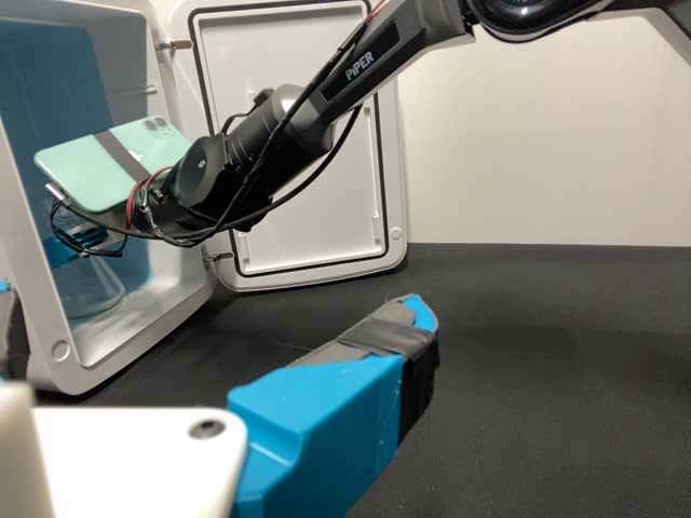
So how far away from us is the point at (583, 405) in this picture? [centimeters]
38.5

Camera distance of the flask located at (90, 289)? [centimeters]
59.6

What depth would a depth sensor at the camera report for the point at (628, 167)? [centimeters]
67.9

